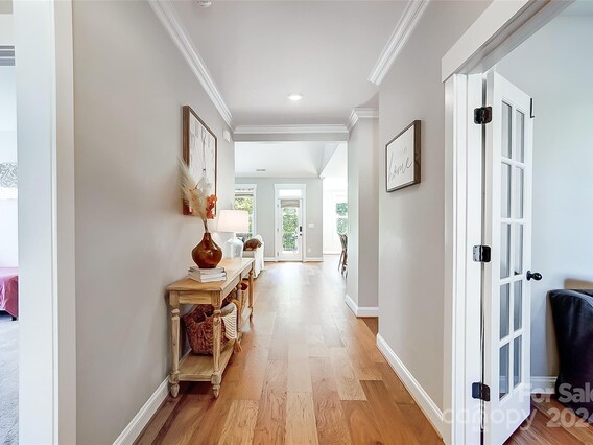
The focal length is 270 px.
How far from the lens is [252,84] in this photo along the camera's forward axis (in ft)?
9.21

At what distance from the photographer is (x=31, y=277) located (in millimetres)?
911

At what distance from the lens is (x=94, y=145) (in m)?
1.12

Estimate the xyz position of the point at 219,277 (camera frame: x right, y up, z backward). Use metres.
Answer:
(-0.56, -0.40, -1.95)

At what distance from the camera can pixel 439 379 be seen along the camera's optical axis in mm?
1502

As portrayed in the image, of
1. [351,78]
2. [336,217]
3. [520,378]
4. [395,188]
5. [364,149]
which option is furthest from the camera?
[336,217]

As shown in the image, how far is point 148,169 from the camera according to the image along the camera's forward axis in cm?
157

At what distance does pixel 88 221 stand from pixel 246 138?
10.9 ft

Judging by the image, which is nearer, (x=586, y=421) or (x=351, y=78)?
(x=586, y=421)

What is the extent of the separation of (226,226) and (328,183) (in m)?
7.61

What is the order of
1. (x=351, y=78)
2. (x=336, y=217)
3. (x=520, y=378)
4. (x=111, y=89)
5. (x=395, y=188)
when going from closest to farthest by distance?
(x=111, y=89) → (x=520, y=378) → (x=395, y=188) → (x=351, y=78) → (x=336, y=217)

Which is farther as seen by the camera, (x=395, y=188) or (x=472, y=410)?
(x=395, y=188)

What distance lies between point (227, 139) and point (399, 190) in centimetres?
251

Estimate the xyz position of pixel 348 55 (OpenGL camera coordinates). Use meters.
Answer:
(0.44, 1.42, -2.31)

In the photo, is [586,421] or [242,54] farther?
[242,54]

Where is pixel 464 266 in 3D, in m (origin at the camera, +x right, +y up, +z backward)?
(0.83, -0.22, -1.35)

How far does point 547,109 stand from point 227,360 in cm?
291

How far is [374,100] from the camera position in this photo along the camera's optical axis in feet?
10.5

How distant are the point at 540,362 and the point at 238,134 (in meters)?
4.11

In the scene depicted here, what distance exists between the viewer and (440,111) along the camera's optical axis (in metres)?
1.52

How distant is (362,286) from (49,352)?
10.2 ft

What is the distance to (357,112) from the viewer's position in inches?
136

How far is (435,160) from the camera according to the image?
5.12 ft
